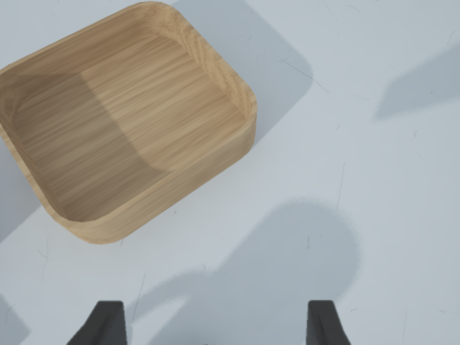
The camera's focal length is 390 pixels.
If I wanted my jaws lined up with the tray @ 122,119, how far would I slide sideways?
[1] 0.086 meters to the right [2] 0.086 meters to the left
2
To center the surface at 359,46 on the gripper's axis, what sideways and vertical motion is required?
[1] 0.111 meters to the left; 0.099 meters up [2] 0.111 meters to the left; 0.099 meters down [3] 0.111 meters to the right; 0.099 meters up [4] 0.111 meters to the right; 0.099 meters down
3
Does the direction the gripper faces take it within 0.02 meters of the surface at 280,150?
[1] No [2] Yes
1
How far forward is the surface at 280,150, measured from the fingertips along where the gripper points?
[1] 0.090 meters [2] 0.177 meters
2
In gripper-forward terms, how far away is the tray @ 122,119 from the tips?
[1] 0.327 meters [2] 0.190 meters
2
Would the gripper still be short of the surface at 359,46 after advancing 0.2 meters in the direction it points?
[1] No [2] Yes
2
